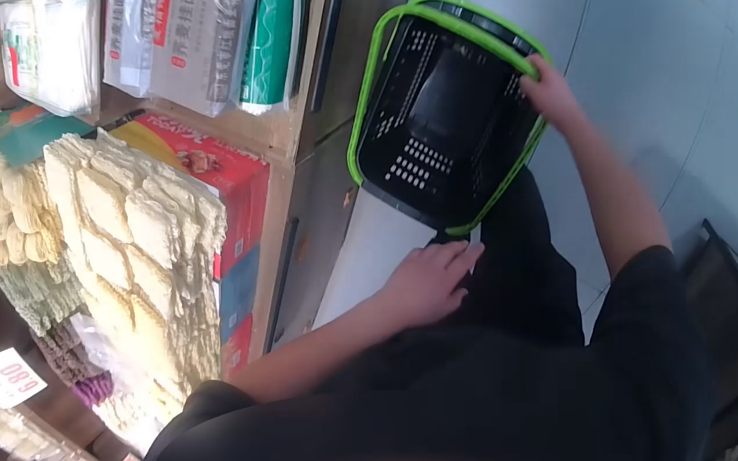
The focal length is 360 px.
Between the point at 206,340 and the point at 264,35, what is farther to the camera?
the point at 206,340

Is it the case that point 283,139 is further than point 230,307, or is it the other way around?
point 230,307

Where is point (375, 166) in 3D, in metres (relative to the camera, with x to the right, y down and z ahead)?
(0.018, -0.168, 0.935)

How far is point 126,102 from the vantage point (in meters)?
0.609

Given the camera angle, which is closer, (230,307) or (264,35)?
(264,35)

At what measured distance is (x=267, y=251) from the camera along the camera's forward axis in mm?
765

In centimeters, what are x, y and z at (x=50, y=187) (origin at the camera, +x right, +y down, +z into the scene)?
(-57.9, -7.1, 46.0)

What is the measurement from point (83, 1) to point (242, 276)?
0.669 meters

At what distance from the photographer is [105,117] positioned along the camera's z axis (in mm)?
551

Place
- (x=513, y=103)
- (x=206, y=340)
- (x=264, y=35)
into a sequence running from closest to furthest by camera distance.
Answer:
(x=264, y=35)
(x=206, y=340)
(x=513, y=103)

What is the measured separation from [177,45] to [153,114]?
33.3 centimetres

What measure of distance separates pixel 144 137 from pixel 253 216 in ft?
0.904

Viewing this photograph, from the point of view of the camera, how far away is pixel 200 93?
0.415m

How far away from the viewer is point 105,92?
1.774ft

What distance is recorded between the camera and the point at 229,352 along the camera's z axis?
0.877m

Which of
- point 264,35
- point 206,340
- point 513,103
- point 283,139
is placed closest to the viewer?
point 264,35

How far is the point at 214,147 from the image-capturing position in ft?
2.047

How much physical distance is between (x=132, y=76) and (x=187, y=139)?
0.197 m

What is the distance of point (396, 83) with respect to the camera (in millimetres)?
823

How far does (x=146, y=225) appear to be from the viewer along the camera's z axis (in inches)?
17.77

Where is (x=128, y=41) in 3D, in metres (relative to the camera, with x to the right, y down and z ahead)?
(-0.350, -0.289, 0.392)

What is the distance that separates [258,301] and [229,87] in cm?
59.4

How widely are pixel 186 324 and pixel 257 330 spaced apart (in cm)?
34.2
